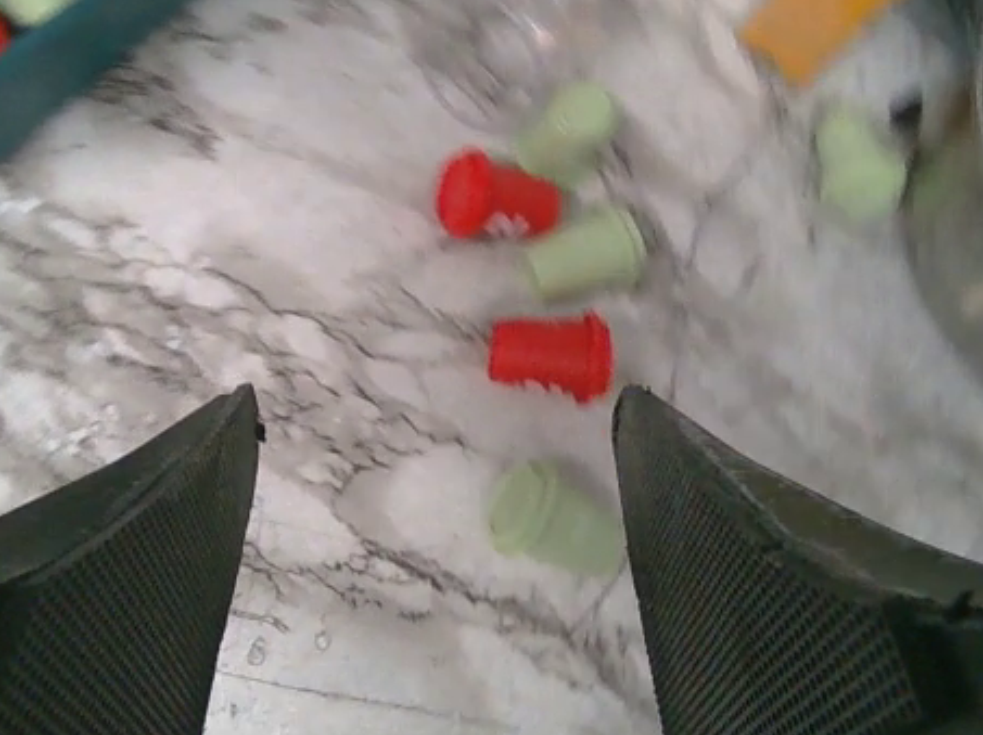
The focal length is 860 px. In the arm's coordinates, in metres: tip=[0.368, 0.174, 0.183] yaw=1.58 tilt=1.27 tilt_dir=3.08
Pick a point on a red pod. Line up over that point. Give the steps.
Red pod: pixel (484, 198)
Where the gripper would land: (331, 540)
Gap right in the picture ≈ 0.048 m
Gap up in the picture ≈ 0.124 m
Picture right, in the arm's axes = (cos(yaw), sin(yaw)) = (cos(1.58), sin(1.58)) = (-0.009, 1.000)
Picture up, in the arm's axes = (-sin(yaw), cos(yaw)) = (-1.000, -0.009)
Move = gap right · picture right + gap up · picture up = 0.048 · (-0.009, 1.000) + 0.124 · (-1.000, -0.009) = (-0.124, 0.047) m
Goal = tip + move = (0.368, 0.174) + (-0.124, 0.047) = (0.244, 0.221) m
Distance to move = √((-0.124)² + 0.047²) = 0.133 m
Already lined up (within 0.02 m)? 0.133 ≥ 0.02, so no
